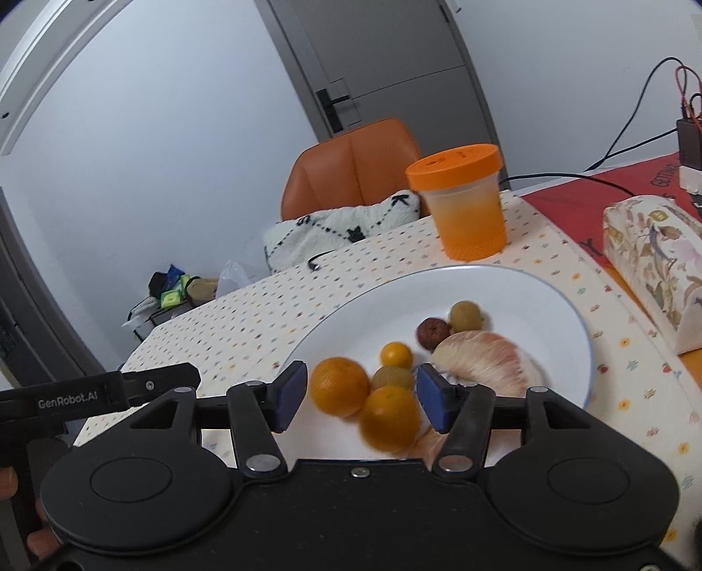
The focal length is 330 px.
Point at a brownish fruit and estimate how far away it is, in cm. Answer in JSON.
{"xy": [432, 330], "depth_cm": 22.9}
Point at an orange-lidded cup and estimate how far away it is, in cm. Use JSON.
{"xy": [456, 181], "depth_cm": 28.7}
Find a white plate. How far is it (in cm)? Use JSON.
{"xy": [522, 308], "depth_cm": 20.9}
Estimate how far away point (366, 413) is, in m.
0.175
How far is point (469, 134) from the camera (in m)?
1.513
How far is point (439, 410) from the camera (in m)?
0.095
